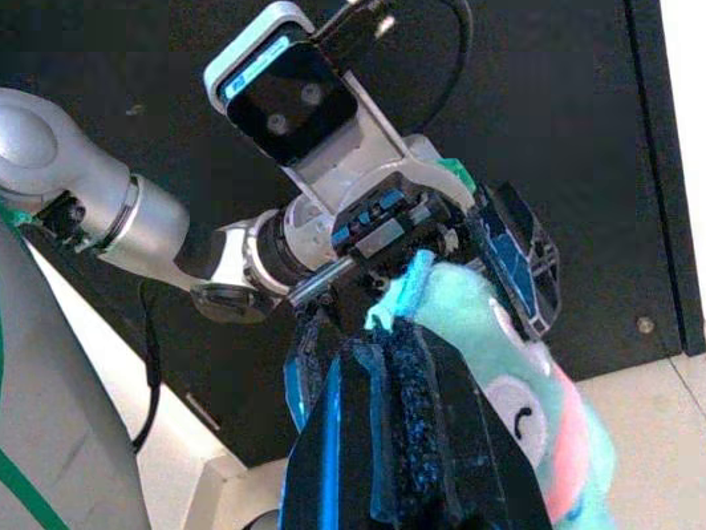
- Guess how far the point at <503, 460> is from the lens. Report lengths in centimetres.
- 7.4 cm from the camera.
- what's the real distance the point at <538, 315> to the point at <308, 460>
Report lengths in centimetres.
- Roughly 8.2 cm in a straight line.
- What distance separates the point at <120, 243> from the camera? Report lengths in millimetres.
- About 331 mm from the camera.
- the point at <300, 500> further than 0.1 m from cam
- no
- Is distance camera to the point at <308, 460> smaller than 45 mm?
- no
